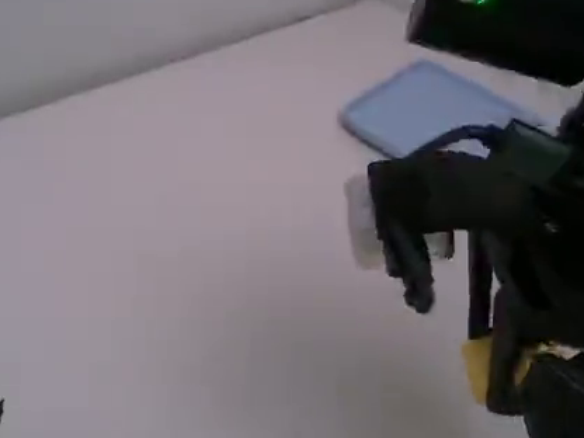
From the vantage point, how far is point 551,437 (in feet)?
0.30

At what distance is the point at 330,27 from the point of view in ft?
2.53

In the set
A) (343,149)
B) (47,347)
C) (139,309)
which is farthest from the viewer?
(343,149)

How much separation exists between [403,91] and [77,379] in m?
0.52

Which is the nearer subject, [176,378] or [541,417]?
[541,417]

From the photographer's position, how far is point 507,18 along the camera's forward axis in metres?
0.16

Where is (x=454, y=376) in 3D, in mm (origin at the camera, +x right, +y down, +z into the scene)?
(106, 103, 372)

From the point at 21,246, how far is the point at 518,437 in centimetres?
33.1

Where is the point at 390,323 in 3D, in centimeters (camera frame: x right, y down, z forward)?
(6.8, 7.2, 38.9)

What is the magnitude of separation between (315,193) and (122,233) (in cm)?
17.2

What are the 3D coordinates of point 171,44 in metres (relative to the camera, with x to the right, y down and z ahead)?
(-0.127, -0.186, 0.565)

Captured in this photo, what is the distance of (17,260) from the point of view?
324mm

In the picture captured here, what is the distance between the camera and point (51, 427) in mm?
263

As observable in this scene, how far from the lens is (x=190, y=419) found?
0.29 metres

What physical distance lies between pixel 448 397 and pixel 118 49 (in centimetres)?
40.9

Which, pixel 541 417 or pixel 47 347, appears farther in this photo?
pixel 47 347

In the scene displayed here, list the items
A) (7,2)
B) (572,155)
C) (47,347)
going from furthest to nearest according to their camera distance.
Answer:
1. (7,2)
2. (47,347)
3. (572,155)

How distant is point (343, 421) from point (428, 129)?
0.39 metres

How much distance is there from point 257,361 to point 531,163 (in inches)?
7.79

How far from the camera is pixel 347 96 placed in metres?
0.63

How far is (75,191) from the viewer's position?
1.250ft

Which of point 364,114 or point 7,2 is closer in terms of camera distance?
point 7,2

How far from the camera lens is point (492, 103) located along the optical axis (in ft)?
2.42
